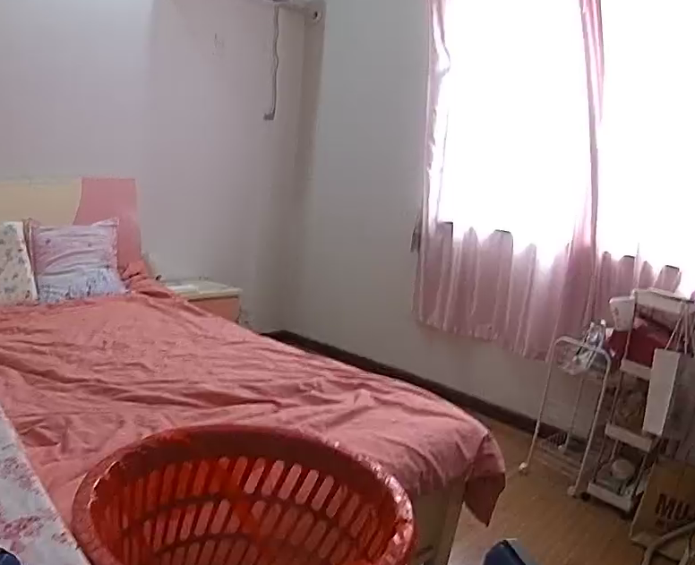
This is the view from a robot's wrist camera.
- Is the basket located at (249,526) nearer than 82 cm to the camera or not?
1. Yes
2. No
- 1. Yes
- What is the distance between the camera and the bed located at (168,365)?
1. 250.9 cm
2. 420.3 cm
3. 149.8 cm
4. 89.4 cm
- 3. 149.8 cm
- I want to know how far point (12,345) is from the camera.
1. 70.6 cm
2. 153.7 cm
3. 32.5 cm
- 2. 153.7 cm
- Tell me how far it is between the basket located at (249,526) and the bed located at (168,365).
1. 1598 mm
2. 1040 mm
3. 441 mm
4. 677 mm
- 2. 1040 mm
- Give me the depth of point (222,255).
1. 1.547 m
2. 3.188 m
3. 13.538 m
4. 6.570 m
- 2. 3.188 m
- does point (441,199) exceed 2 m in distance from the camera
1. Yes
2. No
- 1. Yes
